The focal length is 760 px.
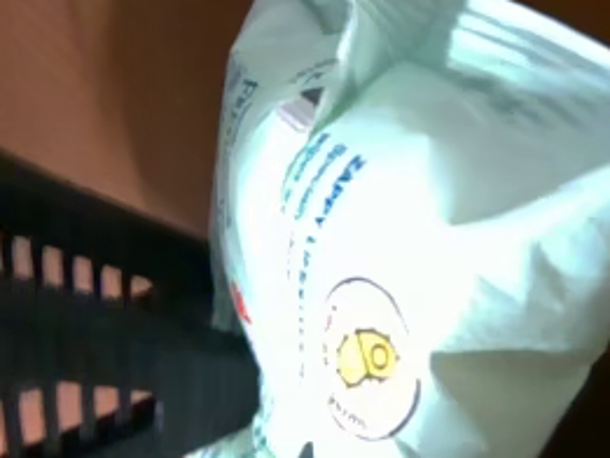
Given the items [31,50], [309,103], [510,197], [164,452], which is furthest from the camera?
[31,50]

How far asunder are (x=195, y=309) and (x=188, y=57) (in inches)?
2.07

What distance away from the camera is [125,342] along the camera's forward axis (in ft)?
0.33

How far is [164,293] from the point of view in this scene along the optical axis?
0.439ft

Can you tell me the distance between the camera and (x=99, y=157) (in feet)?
0.62

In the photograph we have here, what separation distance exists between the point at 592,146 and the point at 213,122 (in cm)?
9.1

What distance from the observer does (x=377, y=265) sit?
0.240ft

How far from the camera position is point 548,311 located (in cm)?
6.6

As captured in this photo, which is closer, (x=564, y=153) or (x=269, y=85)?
(x=564, y=153)

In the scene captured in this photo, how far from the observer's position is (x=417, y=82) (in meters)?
0.08

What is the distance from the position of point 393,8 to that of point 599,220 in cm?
3.8

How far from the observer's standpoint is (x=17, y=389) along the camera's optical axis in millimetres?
97

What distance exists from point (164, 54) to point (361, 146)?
0.310 ft

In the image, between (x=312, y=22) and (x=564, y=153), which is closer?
(x=564, y=153)

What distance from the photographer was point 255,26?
108 millimetres

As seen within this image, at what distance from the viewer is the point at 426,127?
2.99 inches

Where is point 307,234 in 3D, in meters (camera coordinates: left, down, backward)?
(0.000, 0.001, -0.082)

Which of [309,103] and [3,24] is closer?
[309,103]

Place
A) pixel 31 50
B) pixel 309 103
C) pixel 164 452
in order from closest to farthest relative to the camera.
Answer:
1. pixel 309 103
2. pixel 164 452
3. pixel 31 50

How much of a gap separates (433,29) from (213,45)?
0.222ft

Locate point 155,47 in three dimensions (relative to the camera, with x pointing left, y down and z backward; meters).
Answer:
(0.031, -0.039, -0.165)

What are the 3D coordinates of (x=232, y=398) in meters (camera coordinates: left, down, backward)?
(0.010, 0.025, -0.113)

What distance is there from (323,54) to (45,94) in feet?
0.45
